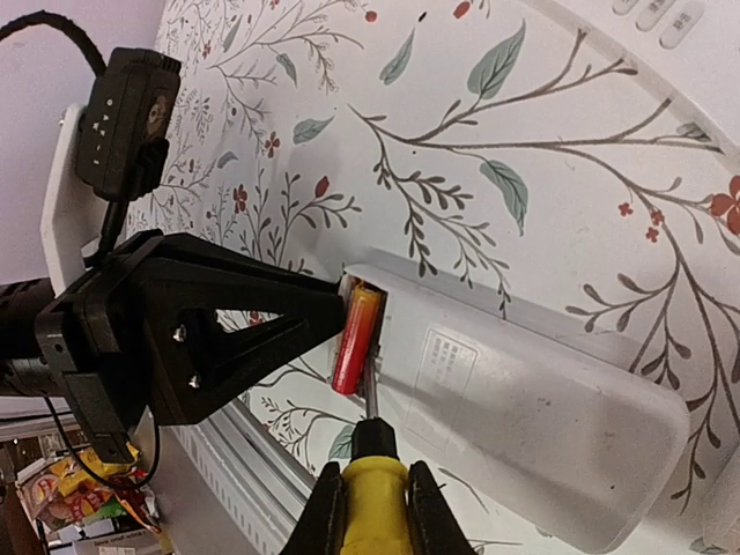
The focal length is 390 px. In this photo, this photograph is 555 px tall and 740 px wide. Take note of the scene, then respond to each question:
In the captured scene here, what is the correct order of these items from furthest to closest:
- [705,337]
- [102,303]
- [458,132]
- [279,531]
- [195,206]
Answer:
[195,206]
[279,531]
[458,132]
[102,303]
[705,337]

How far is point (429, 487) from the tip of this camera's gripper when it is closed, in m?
0.023

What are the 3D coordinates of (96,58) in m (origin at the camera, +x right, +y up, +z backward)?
(-0.090, 0.071, -0.094)

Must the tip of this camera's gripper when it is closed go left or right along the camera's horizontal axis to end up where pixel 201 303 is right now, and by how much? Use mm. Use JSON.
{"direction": "left", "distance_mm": 61}

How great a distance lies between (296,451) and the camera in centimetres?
21.1

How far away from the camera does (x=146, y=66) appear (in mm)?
102

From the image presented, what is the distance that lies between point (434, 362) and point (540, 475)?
0.050 meters

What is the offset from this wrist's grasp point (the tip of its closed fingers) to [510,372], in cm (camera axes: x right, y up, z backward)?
(3.8, 2.5, -1.1)

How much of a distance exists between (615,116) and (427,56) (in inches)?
2.98

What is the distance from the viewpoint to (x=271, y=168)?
21.1cm

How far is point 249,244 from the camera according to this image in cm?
23.1

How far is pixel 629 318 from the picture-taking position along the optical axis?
9.4 cm

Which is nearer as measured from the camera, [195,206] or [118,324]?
[118,324]

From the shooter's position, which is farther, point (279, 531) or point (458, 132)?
point (279, 531)

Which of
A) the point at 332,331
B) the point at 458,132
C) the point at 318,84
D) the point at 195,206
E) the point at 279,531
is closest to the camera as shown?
the point at 458,132

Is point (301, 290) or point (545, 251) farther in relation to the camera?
point (301, 290)

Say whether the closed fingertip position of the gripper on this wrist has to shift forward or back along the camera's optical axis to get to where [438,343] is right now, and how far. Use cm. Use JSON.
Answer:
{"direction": "forward", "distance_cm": 3.0}

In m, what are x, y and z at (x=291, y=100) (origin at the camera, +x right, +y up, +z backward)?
(-0.043, 0.094, -0.196)

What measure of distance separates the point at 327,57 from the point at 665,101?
15.2 cm

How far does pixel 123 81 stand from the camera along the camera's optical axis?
9.9cm

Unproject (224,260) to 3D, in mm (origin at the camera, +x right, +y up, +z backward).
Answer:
(-59, 6, -150)

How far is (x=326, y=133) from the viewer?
0.178m

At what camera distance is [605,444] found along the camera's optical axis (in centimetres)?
8.2

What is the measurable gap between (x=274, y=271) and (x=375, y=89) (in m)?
0.087

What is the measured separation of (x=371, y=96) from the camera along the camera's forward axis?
0.515 ft

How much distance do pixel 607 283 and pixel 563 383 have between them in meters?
0.031

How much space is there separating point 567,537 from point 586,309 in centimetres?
6.8
